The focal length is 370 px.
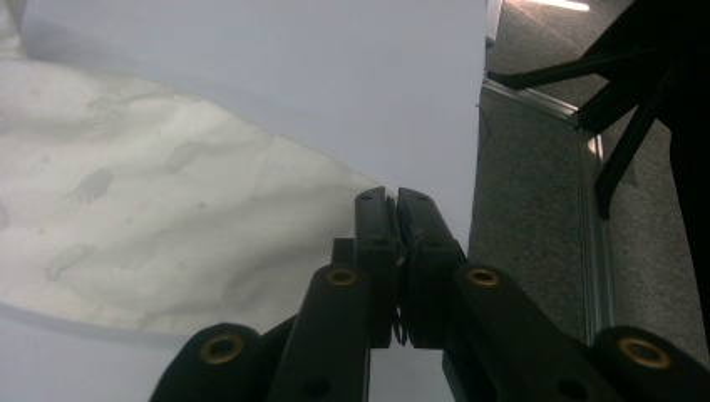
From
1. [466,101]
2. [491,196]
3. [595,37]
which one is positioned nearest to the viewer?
[466,101]

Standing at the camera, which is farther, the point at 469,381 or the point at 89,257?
the point at 89,257

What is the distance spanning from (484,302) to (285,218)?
0.106 m

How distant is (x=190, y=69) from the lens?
0.657ft

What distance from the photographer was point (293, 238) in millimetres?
153

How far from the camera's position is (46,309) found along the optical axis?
0.134 meters

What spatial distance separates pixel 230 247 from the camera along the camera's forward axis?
145 mm

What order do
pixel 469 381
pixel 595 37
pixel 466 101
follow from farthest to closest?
pixel 595 37
pixel 466 101
pixel 469 381

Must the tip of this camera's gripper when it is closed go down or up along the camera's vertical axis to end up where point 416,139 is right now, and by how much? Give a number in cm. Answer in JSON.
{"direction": "up", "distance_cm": 4.2}

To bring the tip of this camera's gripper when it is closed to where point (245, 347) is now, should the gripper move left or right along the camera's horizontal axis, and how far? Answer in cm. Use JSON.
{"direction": "left", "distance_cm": 2.6}

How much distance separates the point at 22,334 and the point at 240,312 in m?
0.077

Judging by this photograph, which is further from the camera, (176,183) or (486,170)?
(486,170)

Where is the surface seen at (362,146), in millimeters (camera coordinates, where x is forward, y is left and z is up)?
(204, -5, 30)

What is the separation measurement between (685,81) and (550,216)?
47.5cm

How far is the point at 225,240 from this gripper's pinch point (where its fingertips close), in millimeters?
70

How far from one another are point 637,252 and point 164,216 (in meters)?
1.270

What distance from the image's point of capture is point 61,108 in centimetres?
15.4

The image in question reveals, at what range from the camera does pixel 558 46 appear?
4.592 feet

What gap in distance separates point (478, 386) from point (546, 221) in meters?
1.080

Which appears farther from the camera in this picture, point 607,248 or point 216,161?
point 607,248

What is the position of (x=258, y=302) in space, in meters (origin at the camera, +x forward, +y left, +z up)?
(0.141, 0.037, -0.040)

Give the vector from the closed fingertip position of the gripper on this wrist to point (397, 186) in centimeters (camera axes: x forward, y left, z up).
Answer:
(8.4, -1.4, 1.4)

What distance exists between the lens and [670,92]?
3.200 ft

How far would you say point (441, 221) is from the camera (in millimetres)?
92

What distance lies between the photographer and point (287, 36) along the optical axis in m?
0.230

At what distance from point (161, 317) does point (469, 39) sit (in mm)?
266

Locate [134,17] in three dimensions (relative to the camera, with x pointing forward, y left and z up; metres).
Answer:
(0.207, 0.126, 0.105)
